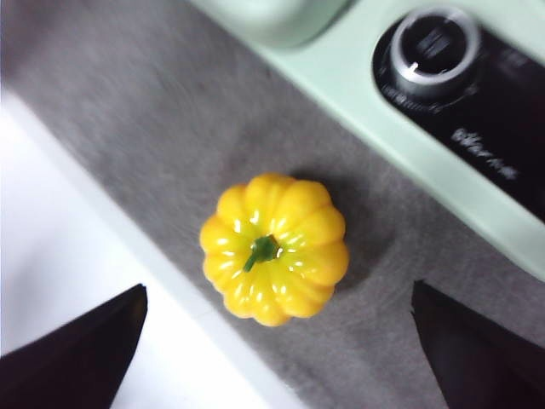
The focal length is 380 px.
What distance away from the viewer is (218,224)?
0.683 feet

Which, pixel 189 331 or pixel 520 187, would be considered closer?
pixel 520 187

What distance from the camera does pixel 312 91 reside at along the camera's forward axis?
19.2cm

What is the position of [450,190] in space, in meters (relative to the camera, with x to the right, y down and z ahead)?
(0.075, -0.006, 0.169)

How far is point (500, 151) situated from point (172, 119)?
207mm

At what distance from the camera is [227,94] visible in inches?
10.37

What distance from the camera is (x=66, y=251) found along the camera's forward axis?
297 mm

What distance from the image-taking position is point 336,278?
19.4cm

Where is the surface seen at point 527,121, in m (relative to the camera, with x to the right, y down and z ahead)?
(0.102, -0.034, 0.159)

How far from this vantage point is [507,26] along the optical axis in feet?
0.543

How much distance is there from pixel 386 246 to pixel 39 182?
27.1cm

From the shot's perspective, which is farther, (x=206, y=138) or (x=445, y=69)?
(x=206, y=138)

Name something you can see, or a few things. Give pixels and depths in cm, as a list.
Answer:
- pumpkin (274, 249): 19.4 cm

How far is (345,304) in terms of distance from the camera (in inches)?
9.19

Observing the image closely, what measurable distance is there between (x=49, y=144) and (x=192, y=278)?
0.164m

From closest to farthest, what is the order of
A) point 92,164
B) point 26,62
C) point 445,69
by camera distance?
point 445,69 < point 92,164 < point 26,62

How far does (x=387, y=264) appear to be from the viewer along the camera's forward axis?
0.745 ft

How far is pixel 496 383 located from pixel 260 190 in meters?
0.141
